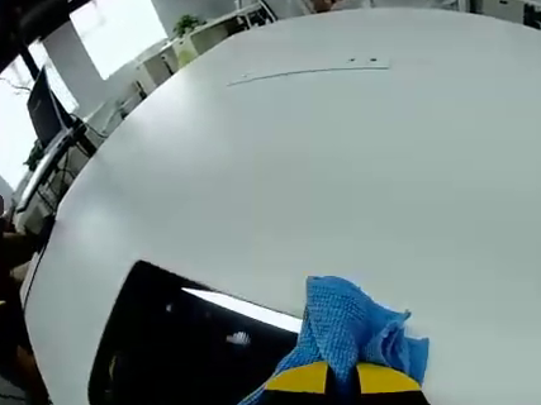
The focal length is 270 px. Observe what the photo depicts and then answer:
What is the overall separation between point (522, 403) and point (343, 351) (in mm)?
108

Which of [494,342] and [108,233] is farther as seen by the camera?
[108,233]

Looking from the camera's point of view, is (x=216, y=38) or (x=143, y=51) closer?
(x=216, y=38)

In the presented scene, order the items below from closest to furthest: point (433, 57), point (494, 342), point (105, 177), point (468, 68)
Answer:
point (494, 342) < point (468, 68) < point (433, 57) < point (105, 177)

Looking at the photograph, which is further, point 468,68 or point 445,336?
point 468,68

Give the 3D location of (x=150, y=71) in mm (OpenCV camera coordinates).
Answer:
(-2210, -2341, 3953)

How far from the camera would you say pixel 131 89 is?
416.4 centimetres

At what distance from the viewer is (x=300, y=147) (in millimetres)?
247

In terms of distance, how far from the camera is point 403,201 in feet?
0.55

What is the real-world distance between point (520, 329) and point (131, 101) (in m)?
5.38

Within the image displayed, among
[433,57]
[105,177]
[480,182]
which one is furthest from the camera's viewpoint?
[105,177]

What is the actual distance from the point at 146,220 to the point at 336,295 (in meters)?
0.24

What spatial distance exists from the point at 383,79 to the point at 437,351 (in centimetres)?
31.5

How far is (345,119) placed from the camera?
0.837ft

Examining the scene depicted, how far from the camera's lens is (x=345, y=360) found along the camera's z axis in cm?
8.6

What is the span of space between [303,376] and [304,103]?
294 mm

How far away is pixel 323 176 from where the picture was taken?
0.688 ft

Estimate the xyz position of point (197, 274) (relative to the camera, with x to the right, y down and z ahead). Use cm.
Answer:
(-5.8, 5.2, 19.3)

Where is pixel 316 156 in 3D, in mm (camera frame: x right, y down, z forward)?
(39, -41, 230)

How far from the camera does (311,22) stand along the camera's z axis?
72.8cm

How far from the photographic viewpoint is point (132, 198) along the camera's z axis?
32.6 centimetres

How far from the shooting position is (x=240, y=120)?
1.101 feet

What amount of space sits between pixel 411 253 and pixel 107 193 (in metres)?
0.45
